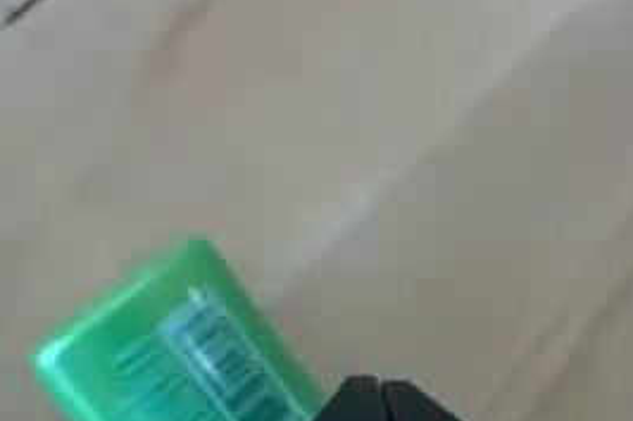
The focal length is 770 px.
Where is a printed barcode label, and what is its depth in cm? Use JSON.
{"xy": [203, 336], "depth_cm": 13.1}
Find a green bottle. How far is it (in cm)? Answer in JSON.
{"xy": [172, 374], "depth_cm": 12.9}
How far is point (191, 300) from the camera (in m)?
0.131
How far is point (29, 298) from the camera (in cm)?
14.5
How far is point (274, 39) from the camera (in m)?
0.166
